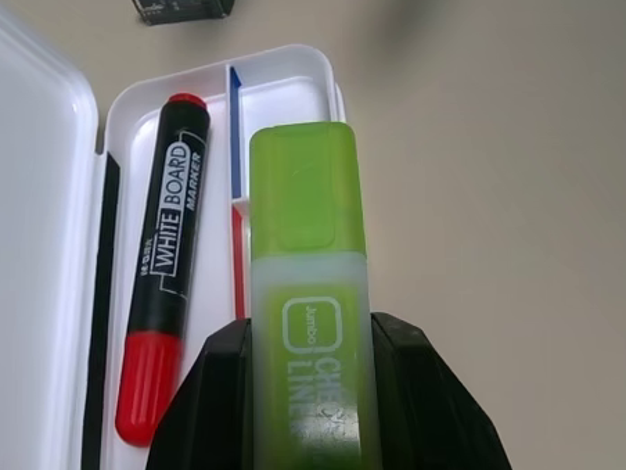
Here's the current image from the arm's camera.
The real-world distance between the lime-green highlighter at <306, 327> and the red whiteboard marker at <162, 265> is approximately 3.1 in.
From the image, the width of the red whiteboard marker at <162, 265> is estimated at 0.7 in.
